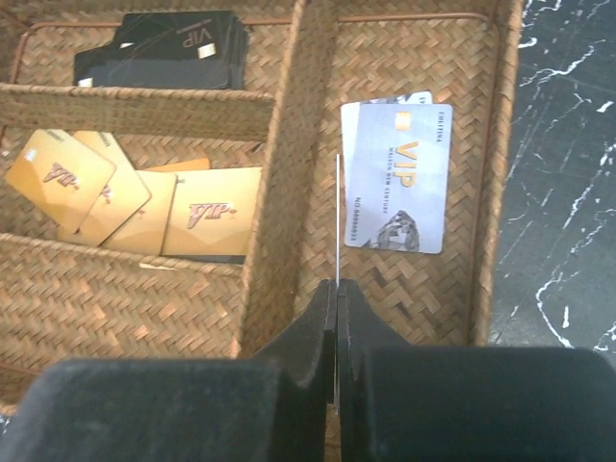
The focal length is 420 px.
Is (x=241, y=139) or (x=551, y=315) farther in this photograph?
(x=241, y=139)

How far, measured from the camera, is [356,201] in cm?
23.7

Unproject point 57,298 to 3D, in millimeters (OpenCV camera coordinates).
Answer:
(-167, 45, 291)

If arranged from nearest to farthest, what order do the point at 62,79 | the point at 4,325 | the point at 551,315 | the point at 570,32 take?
1. the point at 551,315
2. the point at 570,32
3. the point at 4,325
4. the point at 62,79

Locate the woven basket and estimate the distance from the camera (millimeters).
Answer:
(286, 173), 210 millimeters

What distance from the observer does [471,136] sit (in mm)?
225

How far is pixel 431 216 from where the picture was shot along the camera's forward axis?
22.3cm

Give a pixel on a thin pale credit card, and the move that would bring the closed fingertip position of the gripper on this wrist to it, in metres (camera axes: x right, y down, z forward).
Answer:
(338,217), offset (0.006, -0.028, 0.087)

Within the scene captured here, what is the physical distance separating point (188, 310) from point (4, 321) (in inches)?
5.49

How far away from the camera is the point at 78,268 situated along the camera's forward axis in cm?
29.2

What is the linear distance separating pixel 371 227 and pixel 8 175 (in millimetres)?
270

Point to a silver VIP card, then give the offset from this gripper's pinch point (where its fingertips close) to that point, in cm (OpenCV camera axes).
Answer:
(396, 179), offset (3.9, -5.0, 8.4)

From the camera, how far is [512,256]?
0.211 meters

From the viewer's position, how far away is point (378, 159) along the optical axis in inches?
9.37

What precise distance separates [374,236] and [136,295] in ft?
0.515

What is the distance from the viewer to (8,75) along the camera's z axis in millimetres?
334

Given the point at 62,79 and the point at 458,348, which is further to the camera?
the point at 62,79

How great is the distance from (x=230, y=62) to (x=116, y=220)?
12.6cm

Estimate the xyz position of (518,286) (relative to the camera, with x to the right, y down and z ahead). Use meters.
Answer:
(0.109, 0.029, 0.208)

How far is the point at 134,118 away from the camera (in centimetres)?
26.6
